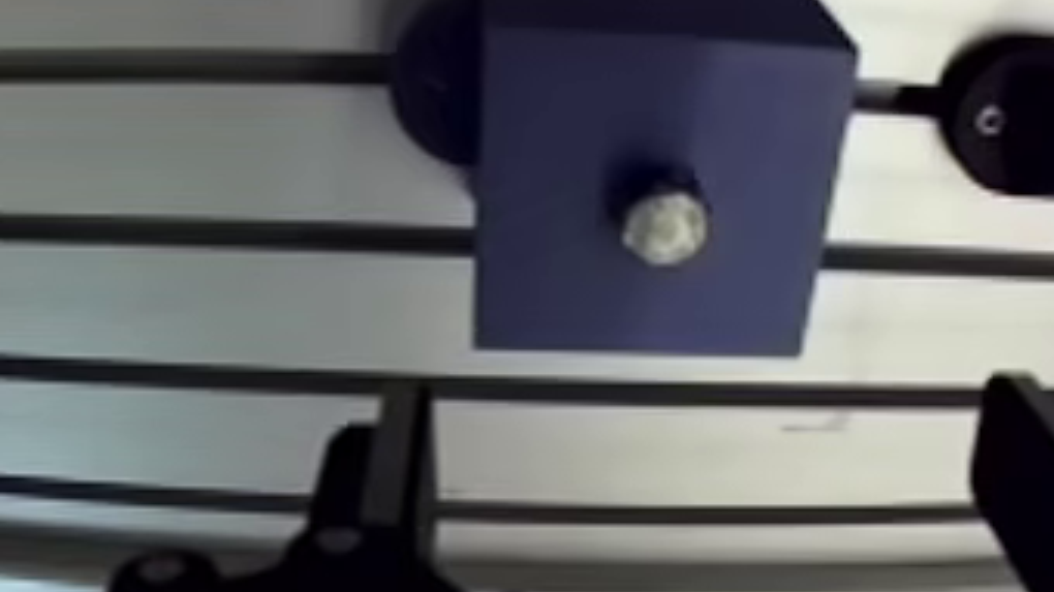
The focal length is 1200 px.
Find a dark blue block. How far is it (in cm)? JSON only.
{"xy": [664, 51], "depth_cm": 22.7}
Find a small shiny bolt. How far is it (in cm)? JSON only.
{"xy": [664, 230], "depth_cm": 23.6}
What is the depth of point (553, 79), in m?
0.23
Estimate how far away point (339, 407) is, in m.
0.36
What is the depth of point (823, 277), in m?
0.34
